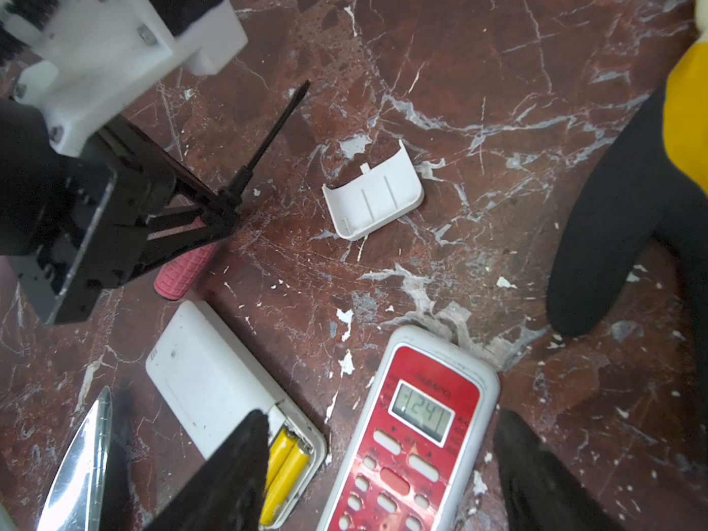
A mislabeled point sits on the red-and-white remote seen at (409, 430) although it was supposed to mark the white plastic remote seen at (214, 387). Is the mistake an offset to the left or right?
right
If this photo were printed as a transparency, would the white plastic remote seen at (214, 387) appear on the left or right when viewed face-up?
left
